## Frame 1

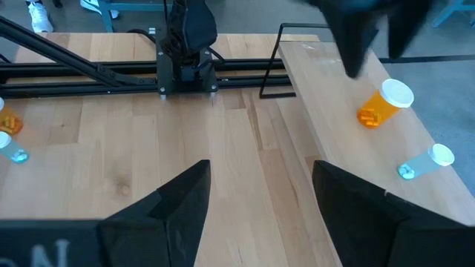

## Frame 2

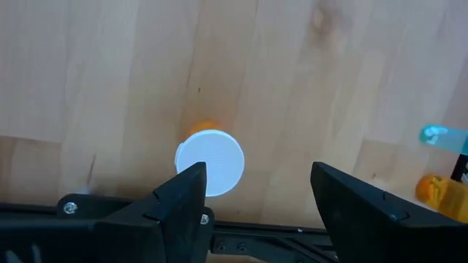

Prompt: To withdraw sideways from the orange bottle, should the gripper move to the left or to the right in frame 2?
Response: left

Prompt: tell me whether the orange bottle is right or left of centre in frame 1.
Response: right

